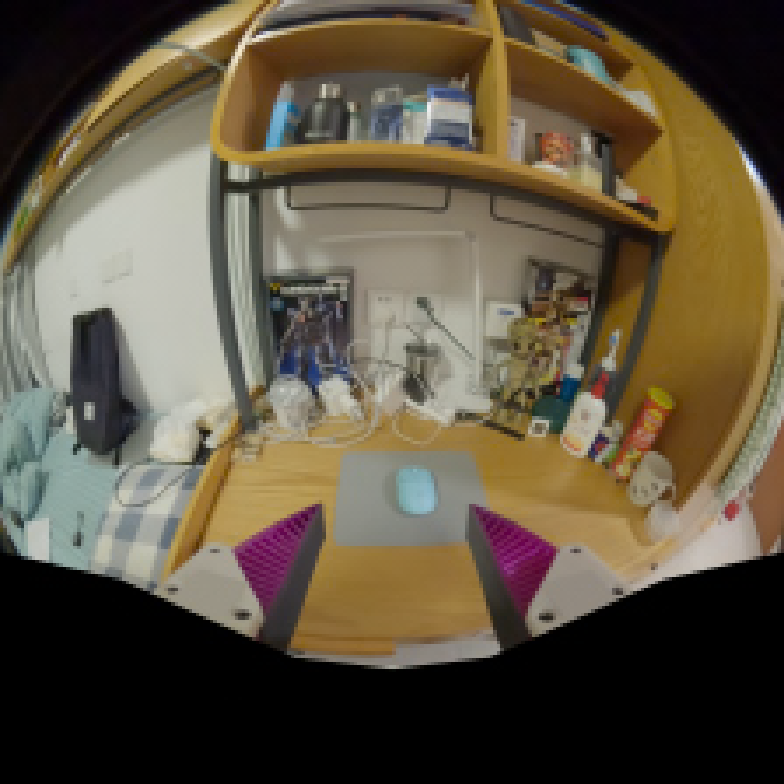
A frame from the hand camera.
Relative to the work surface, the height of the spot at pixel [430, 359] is 5 inches.
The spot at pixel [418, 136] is 23 inches above the work surface.
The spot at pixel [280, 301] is 10 inches above the work surface.
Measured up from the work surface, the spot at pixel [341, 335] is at 7 inches.
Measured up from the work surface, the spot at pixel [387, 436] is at 0 inches.
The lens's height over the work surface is 17 inches.
